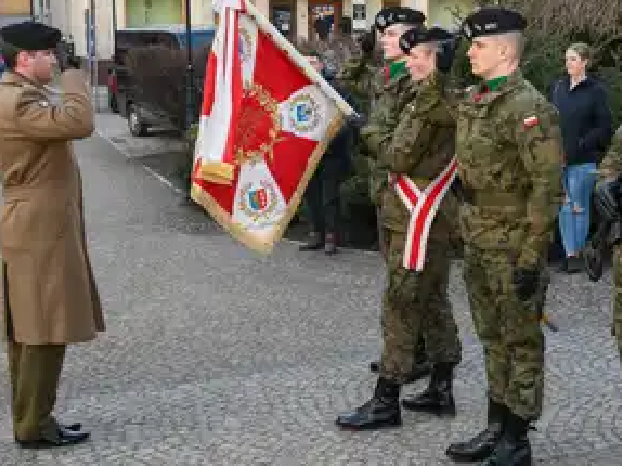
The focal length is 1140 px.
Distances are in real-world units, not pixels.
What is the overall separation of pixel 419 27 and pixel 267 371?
2460 millimetres

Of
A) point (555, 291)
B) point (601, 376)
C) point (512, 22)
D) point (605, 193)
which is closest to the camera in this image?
point (605, 193)

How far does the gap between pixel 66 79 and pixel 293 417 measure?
7.00 feet

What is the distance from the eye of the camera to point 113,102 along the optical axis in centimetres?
2845

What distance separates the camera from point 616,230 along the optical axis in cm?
425

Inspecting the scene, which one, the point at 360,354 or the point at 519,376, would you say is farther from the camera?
the point at 360,354

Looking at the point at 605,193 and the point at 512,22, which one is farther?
the point at 512,22

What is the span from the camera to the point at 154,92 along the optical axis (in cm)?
2120

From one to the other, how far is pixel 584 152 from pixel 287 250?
3.24 metres

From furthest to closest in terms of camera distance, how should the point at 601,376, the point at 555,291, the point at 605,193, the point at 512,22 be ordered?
the point at 555,291 → the point at 601,376 → the point at 512,22 → the point at 605,193

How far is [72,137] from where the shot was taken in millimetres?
5737

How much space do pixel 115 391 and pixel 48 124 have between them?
196cm

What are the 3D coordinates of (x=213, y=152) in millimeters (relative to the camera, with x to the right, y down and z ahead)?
(-553, -462, 6636)

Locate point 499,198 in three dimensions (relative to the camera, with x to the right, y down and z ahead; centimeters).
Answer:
(86, -16, 514)

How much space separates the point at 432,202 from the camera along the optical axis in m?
5.80

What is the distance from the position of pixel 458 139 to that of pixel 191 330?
3610 mm

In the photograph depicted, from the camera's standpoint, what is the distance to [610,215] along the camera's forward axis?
164 inches

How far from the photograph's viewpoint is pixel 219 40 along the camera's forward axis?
21.4ft

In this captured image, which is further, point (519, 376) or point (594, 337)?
point (594, 337)

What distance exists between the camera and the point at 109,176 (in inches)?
687

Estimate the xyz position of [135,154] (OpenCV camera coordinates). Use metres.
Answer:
(-3.03, -1.36, 20.28)

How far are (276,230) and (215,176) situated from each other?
1.52 ft

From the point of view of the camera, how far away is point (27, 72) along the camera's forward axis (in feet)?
19.1
